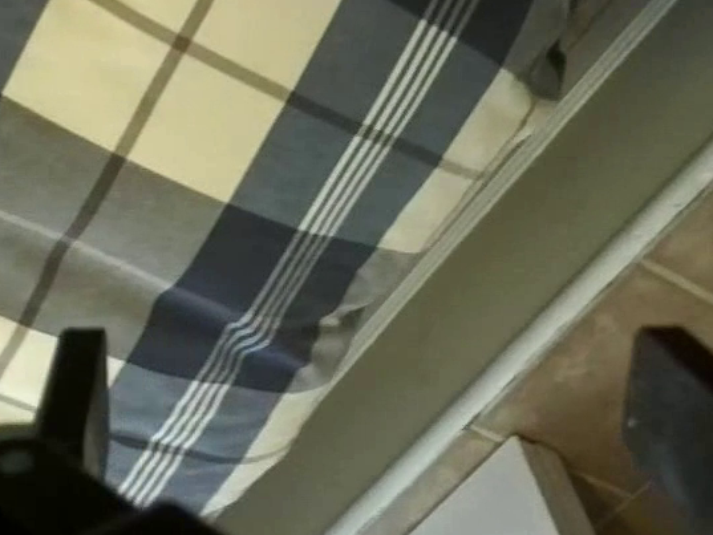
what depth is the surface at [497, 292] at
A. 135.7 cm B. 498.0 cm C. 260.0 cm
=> A
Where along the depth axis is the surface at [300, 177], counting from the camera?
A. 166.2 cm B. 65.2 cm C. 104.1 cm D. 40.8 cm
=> B
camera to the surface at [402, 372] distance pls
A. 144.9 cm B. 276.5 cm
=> A
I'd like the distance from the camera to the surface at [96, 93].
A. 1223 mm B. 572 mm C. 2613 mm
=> B
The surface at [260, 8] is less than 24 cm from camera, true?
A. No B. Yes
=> A
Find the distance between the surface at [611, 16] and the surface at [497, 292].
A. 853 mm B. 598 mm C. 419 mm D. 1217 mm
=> C
